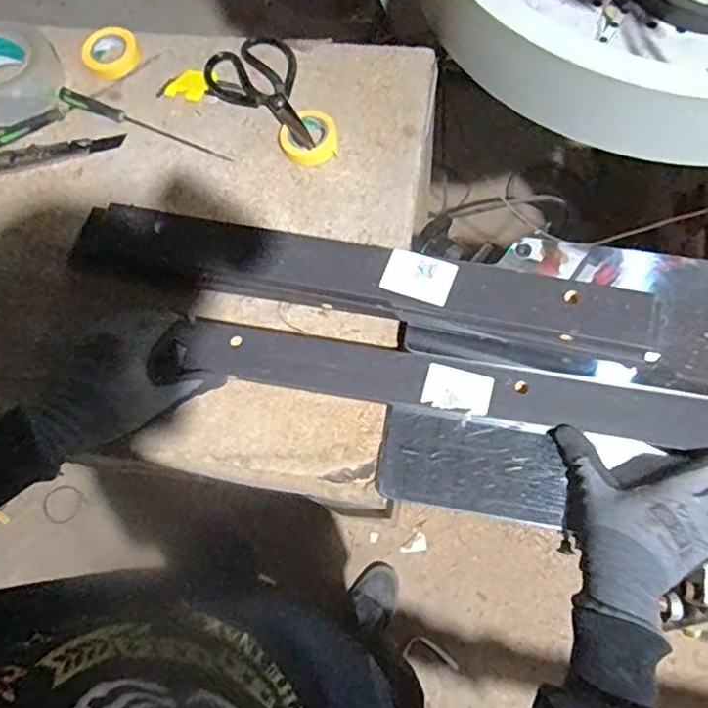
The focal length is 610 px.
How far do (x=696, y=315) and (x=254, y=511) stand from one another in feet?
4.007

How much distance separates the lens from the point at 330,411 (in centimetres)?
58.3

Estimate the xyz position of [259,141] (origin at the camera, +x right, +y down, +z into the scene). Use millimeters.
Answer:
(-106, -240, 674)

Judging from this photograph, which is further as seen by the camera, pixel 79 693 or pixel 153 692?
pixel 153 692

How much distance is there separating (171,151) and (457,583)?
116.6cm

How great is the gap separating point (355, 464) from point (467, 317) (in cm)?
17.3

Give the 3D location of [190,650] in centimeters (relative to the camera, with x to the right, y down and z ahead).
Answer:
(-9.3, 16.8, 35.5)

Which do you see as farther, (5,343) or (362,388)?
(5,343)

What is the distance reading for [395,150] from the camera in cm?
65.6

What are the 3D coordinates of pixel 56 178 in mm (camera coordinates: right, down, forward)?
(-338, -200, 688)

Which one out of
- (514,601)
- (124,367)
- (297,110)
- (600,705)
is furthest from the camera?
(514,601)

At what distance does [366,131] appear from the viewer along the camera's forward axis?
2.179 feet

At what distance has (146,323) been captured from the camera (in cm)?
53.8

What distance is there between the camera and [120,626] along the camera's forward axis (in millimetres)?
332

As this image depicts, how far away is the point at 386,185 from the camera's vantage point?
64.4 cm

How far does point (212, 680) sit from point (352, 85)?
60.2 cm

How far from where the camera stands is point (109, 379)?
513 mm

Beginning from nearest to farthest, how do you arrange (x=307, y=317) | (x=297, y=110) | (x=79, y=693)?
(x=79, y=693)
(x=307, y=317)
(x=297, y=110)

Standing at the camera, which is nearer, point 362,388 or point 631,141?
point 362,388

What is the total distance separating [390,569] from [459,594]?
0.168 meters

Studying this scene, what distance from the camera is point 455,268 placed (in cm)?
52.2

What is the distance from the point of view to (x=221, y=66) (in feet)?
2.329

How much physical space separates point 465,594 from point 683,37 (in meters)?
1.204
